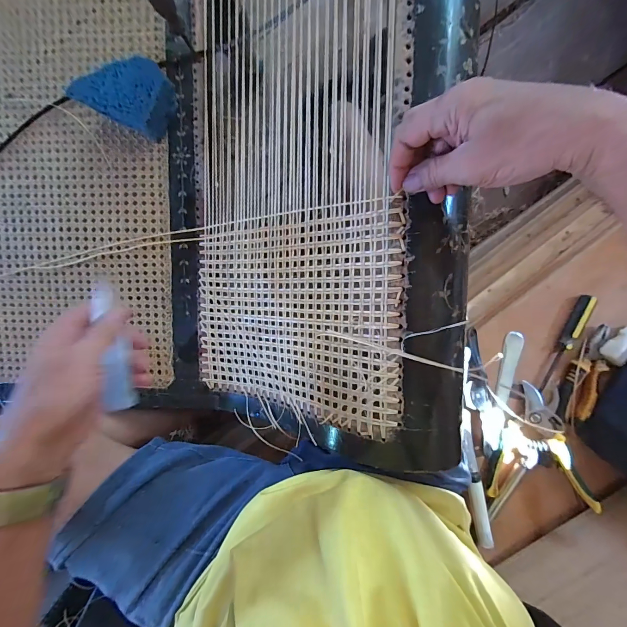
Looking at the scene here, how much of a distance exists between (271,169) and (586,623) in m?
0.71

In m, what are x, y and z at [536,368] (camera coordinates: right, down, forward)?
(0.347, 0.086, 0.494)

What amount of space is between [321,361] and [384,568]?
0.20 m

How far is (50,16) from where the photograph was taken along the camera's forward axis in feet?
1.48

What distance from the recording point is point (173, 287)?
47.6cm

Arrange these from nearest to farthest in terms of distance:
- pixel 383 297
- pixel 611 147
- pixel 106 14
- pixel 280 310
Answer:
pixel 611 147 < pixel 383 297 < pixel 280 310 < pixel 106 14

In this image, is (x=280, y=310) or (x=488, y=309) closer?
(x=280, y=310)

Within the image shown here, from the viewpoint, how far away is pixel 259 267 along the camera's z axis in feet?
1.38

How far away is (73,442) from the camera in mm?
273

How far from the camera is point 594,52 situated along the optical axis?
72.2cm

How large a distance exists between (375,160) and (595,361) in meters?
0.45

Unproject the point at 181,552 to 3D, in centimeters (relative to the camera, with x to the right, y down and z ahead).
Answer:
(-15.8, 28.6, 38.1)

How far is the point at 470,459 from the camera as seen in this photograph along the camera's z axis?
1.646 ft

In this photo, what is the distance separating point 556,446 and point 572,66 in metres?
0.83

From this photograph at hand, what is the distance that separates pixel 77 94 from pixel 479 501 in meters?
0.80

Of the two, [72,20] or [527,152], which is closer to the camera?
[527,152]

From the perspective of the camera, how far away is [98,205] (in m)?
0.47

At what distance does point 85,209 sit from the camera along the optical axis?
47.0cm

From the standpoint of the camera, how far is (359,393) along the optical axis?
0.34 metres

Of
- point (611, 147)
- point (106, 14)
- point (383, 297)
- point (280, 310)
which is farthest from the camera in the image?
point (106, 14)

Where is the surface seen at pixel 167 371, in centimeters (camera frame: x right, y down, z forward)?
(-22.4, 8.8, 48.7)

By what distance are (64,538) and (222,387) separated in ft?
0.79
